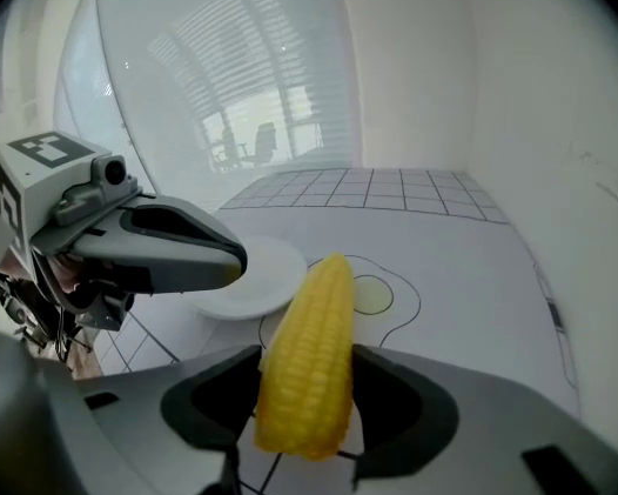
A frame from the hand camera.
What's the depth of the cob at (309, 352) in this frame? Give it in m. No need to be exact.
0.08 metres
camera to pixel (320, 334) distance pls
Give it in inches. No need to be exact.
3 inches
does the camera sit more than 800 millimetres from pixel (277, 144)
no
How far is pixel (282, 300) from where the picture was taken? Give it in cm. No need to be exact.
16 centimetres
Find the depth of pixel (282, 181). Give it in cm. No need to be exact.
48 centimetres
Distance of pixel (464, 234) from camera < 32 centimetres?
yes
